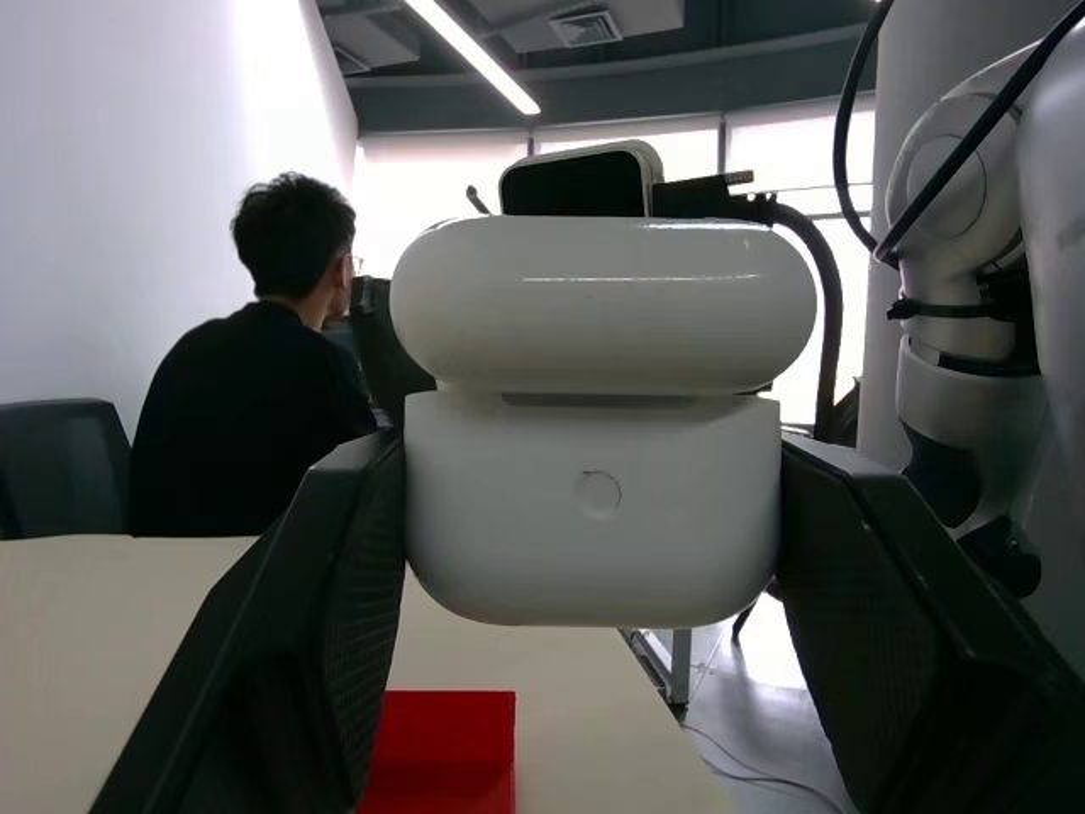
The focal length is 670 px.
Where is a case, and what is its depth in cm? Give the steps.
Position in the image: (594, 494)
Endpoints: (596, 624), (605, 219)
Apparent span = √((605 - 596)² + (624 - 219)²) = 405 px
Real span ≈ 5.2 cm
Distance from the camera = focal length × real span / apparent span = 670 × 5.2 / 405 = 8.6 cm
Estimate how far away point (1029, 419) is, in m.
0.31
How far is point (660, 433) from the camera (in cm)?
8.6
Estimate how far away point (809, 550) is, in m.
0.08
